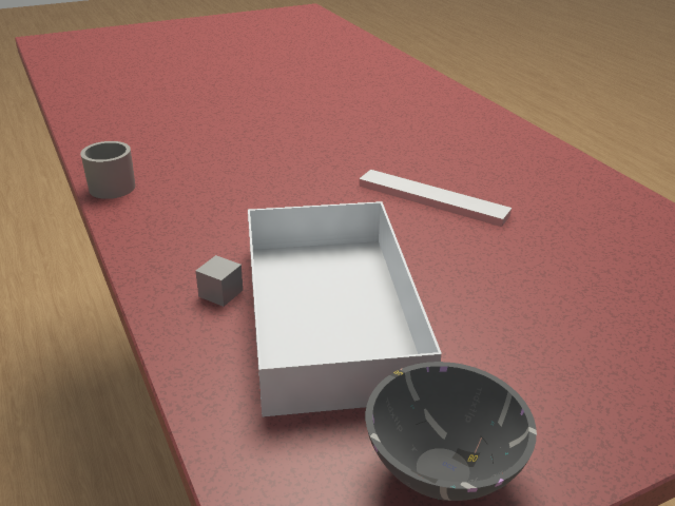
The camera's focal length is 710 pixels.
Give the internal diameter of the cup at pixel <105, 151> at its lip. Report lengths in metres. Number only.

0.05

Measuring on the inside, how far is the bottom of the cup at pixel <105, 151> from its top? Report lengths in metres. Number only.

0.04

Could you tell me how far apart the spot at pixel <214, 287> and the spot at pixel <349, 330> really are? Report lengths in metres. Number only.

0.13

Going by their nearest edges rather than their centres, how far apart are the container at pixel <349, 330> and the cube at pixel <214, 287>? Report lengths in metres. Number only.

0.01

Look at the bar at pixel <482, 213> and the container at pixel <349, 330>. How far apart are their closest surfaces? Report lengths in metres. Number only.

0.10

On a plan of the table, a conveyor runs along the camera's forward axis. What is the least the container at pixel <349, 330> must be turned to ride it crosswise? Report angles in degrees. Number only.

82

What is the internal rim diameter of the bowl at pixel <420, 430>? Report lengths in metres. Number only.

0.10

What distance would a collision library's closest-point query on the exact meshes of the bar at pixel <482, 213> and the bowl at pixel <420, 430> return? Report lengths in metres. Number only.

0.29

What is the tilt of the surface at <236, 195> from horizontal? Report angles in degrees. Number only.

0

